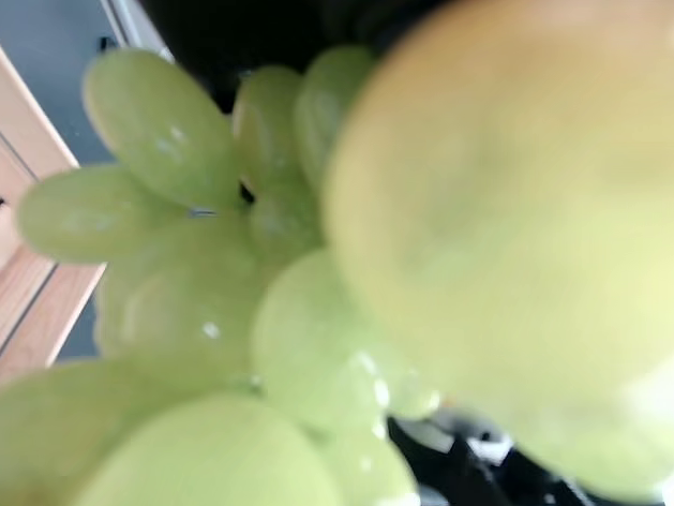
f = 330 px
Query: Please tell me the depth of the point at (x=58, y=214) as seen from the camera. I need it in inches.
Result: ~2.6 inches
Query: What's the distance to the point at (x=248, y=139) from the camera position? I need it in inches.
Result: ~2.7 inches
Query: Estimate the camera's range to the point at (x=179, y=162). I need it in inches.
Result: ~2.6 inches
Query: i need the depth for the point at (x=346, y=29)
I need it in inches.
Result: ~2.6 inches
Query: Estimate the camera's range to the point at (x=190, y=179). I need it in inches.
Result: ~2.7 inches
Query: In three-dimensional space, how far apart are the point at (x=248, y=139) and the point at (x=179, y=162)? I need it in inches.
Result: ~0.5 inches
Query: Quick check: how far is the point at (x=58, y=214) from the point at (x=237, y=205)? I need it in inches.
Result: ~1.3 inches
